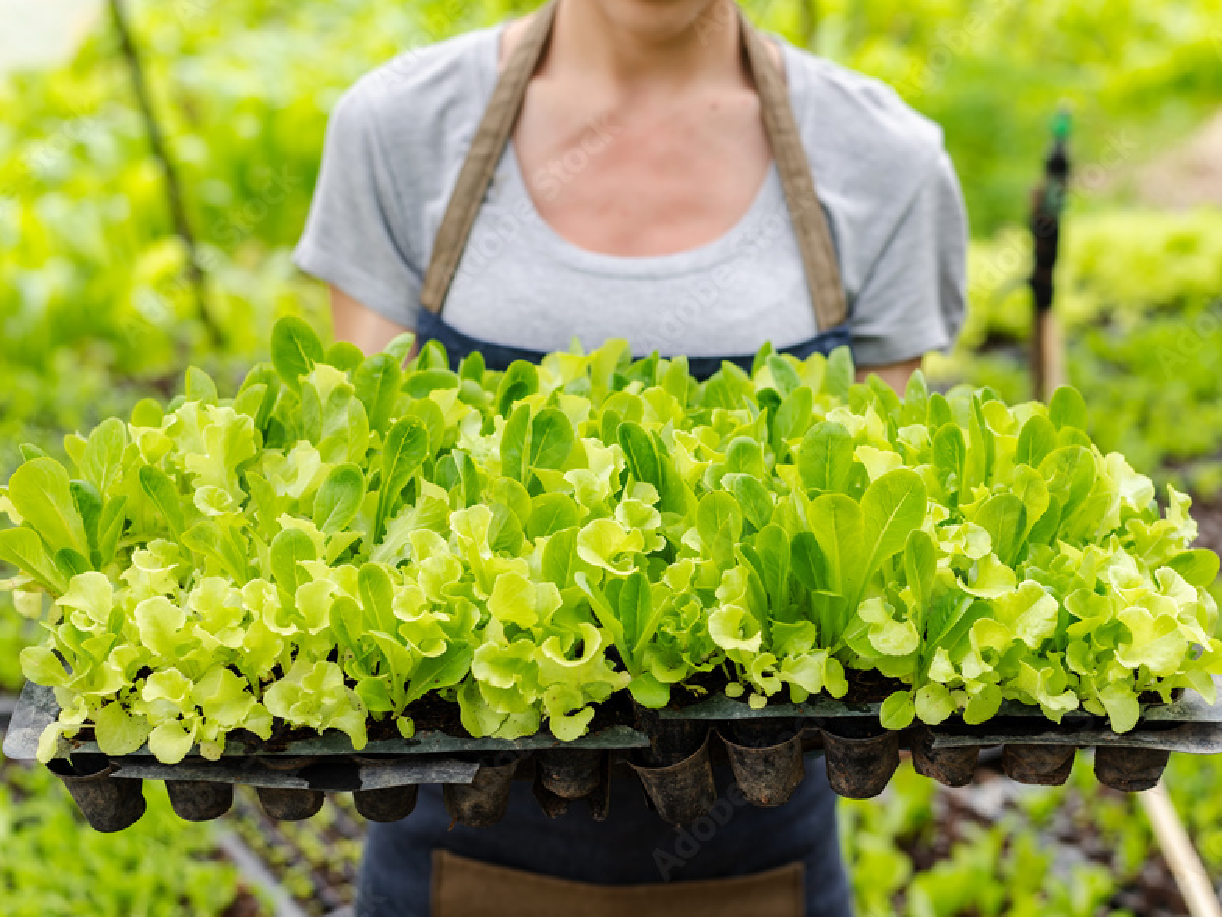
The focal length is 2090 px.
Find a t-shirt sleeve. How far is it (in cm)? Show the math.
Pixel: (360, 217)
Endpoints: (345, 92), (379, 314)
Size in pixels = √((379 - 345)² + (314 - 92)²) = 225 px
Actual size ≈ 13.6 cm
Distance = focal length · actual size / size in pixels = 2090 · 13.6 / 225 = 126.3 cm
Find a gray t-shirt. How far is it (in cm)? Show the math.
Pixel: (641, 295)
Endpoints: (314, 201), (964, 248)
Size in pixels = √((964 - 314)² + (248 - 201)²) = 652 px
Actual size ≈ 39.4 cm
Distance = focal length · actual size / size in pixels = 2090 · 39.4 / 652 = 126.3 cm
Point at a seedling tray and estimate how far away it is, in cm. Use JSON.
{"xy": [639, 743], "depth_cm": 96.5}
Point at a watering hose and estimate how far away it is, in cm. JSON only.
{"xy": [1202, 911], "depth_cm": 160.5}
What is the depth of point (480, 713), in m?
0.96
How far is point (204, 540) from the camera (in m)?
0.99
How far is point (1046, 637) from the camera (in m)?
0.96
